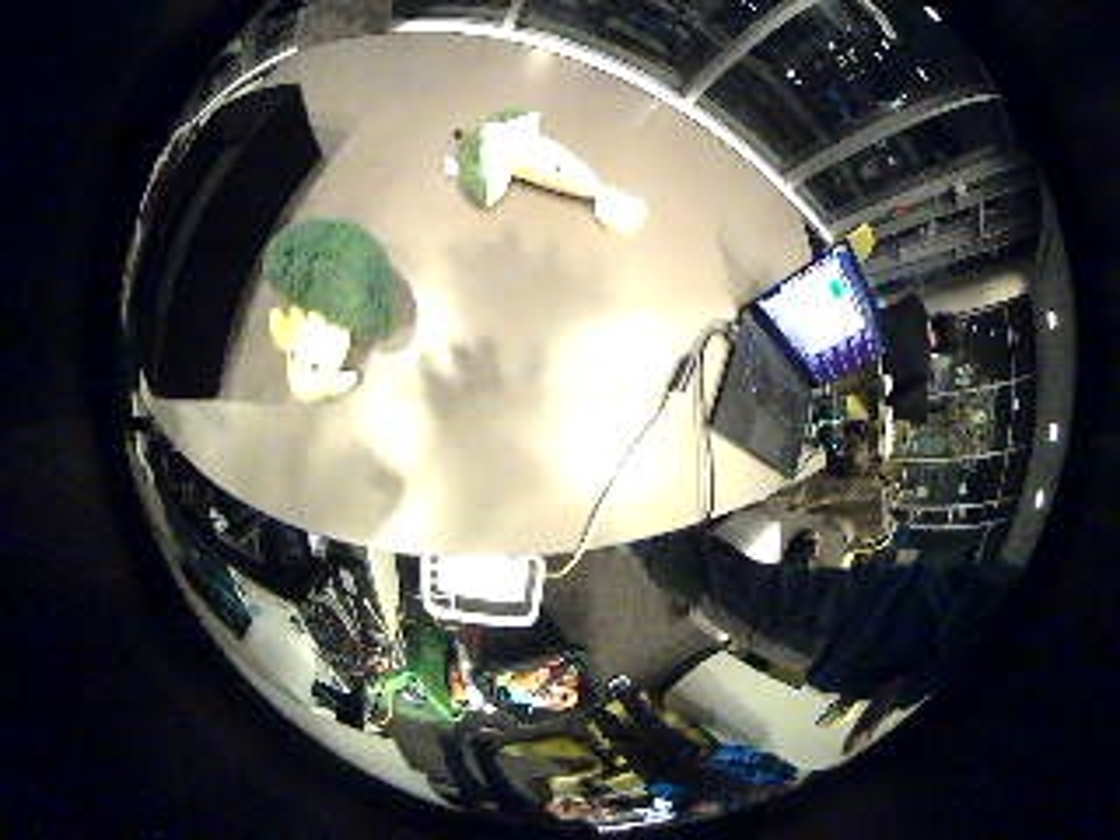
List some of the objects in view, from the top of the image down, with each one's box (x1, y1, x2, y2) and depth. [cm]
1. green and white plush toy: [448, 108, 648, 234]; 26.3 cm
2. black laptop: [710, 245, 882, 476]; 44.3 cm

